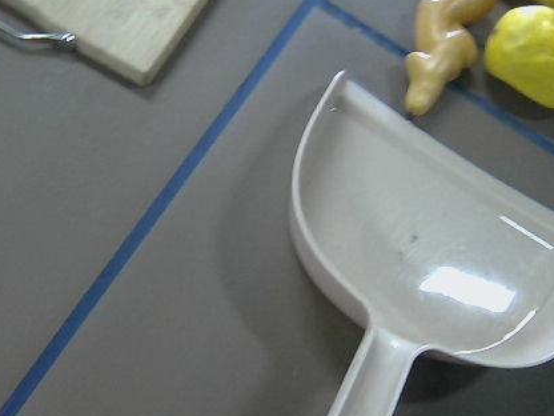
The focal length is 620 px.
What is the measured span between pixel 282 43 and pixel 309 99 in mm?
51

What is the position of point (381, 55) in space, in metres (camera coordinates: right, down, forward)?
(0.081, -0.119, 0.500)

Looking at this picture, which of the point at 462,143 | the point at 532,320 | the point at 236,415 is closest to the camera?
the point at 236,415

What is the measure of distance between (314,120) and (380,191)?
0.07 metres

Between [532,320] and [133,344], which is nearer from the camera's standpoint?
[133,344]

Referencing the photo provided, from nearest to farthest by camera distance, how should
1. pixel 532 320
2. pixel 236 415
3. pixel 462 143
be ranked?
pixel 236 415
pixel 532 320
pixel 462 143

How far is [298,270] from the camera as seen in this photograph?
1.388 feet

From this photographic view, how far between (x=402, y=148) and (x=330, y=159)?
0.185ft

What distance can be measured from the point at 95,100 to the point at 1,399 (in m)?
0.21

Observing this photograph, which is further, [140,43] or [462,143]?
[462,143]

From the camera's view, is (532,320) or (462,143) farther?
(462,143)

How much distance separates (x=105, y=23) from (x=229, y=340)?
24.3cm

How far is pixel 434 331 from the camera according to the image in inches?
16.77

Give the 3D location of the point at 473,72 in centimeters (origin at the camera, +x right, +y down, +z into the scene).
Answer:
(15.6, -10.7, 51.1)

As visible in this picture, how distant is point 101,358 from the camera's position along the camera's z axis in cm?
37.7

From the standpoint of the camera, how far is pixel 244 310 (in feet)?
1.33

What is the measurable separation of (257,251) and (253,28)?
0.587ft

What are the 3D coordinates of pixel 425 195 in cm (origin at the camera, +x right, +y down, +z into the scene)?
(10.8, -0.9, 46.2)

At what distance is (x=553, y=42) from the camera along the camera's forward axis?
0.47m

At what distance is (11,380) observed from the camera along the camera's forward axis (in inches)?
14.20

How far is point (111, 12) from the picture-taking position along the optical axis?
0.45m

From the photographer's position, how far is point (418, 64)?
0.48 metres

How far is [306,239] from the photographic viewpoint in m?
0.39
